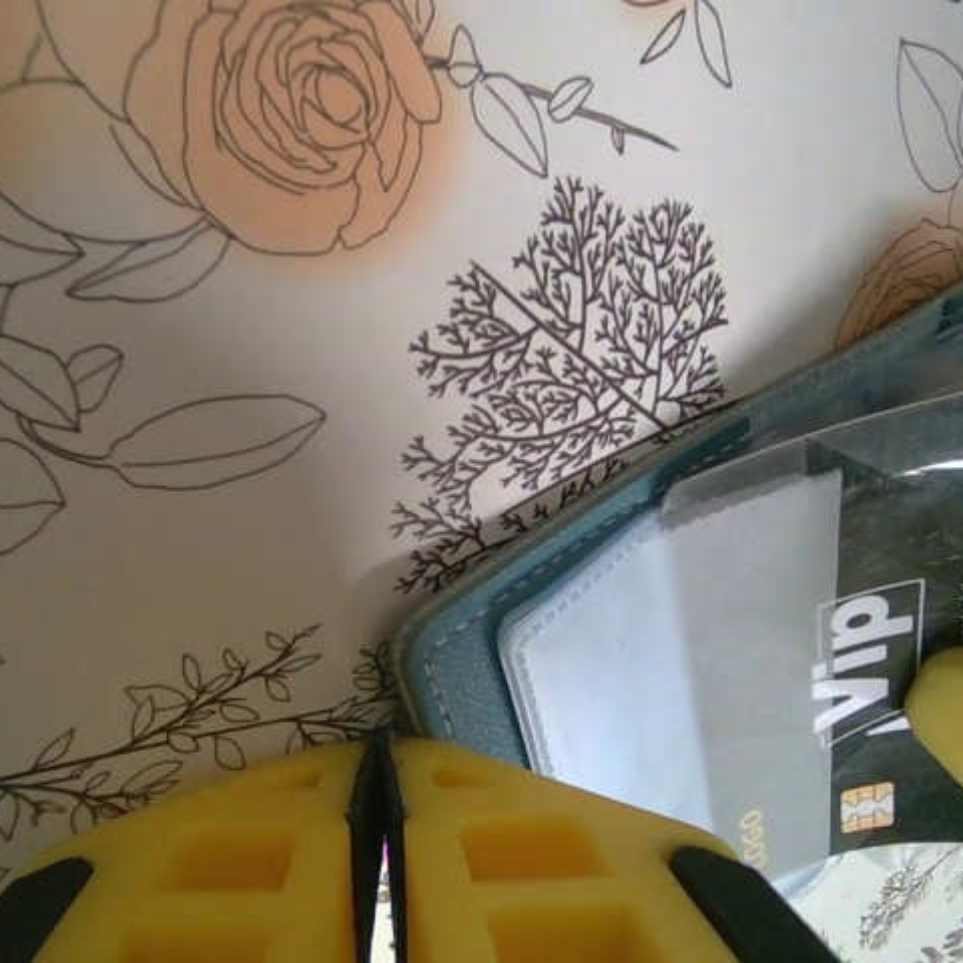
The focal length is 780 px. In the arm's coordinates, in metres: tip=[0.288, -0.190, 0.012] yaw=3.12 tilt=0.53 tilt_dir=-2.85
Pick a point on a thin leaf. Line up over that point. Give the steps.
Thin leaf: pixel (508, 119)
Where the gripper would land: (381, 768)
Offset right in the image ≈ 0.014 m
Offset up in the image ≈ 0.071 m
Image right, in the arm's axes = (cos(yaw), sin(yaw)) = (cos(3.12), sin(3.12)) = (-1.000, 0.022)
Image up, in the arm's axes = (-sin(yaw), cos(yaw)) = (-0.022, -1.000)
Move = offset right · image right + offset up · image up = 0.014 · (-1.000, 0.022) + 0.071 · (-0.022, -1.000) = (-0.016, -0.071) m
New position = tip + move = (0.288, -0.190) + (-0.016, -0.071) = (0.272, -0.261) m
Distance to move = √((-0.016)² + (-0.071)²) = 0.073 m
Lined up to begin with (within 0.02 m)? 0.073 ≥ 0.02, so no
